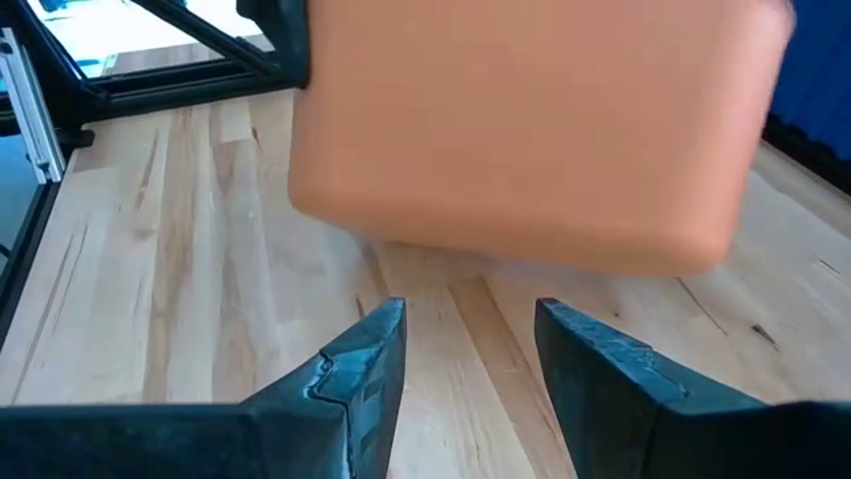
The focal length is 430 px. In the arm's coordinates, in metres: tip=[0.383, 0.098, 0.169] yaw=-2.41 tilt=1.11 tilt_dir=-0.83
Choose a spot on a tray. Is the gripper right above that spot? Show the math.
Tray: pixel (533, 133)
Where the gripper would land: below the image
Offset right in the image ≈ 0.036 m
Offset up in the image ≈ 0.112 m
Image right, in the arm's axes = (cos(yaw), sin(yaw)) = (cos(-2.41), sin(-2.41)) = (-0.744, -0.668)
Image up, in the arm's axes = (-sin(yaw), cos(yaw)) = (0.668, -0.744)
Move = offset right × image right + offset up × image up = 0.036 × (-0.744, -0.668) + 0.112 × (0.668, -0.744) = (0.048, -0.107) m
Goal = tip + move = (0.383, 0.098) + (0.048, -0.107) = (0.431, -0.009) m
Length of the move = √(0.048² + (-0.107)²) = 0.117 m
Lined up (within 0.02 m)? 0.117 ≥ 0.02, so no
